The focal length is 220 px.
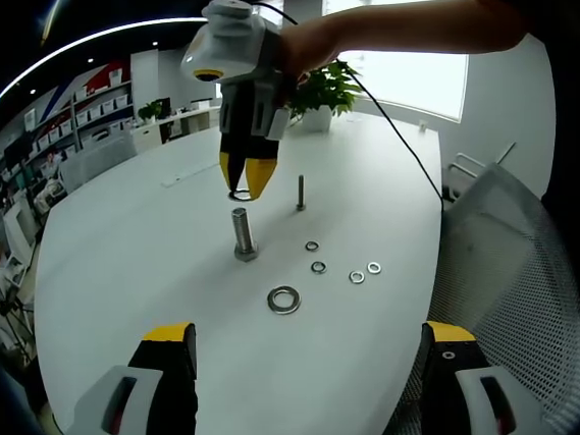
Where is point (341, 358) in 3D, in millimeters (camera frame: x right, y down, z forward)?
(46, 126, 160)

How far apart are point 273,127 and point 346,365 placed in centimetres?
22.4

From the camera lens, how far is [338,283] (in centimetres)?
23.5

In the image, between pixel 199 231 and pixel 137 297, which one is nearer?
pixel 137 297

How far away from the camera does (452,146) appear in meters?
1.75

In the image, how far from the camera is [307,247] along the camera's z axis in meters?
0.29

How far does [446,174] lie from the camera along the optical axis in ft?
4.48

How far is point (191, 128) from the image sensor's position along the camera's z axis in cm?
266.7

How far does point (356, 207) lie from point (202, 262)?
0.27 meters

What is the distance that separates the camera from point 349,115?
5.142 ft

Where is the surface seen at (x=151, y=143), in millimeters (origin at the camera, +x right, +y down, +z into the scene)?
(-1588, -874, 1998)

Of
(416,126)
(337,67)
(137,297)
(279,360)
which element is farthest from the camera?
(416,126)

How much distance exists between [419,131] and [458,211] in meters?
1.25

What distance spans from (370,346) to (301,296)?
9.1 cm

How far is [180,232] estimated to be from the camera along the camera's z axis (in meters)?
0.32

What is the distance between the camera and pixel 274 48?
0.15 metres

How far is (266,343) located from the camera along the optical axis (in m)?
0.17

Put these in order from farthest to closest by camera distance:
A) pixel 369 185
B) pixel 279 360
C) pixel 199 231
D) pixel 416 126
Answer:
pixel 416 126 > pixel 369 185 > pixel 199 231 > pixel 279 360

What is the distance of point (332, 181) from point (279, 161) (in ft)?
0.61

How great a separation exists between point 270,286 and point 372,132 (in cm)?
104.0

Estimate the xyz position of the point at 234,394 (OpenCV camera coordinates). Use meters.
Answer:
(-0.049, 0.146, 0.131)

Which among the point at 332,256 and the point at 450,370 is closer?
the point at 450,370

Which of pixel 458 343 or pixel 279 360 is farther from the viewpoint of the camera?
pixel 279 360
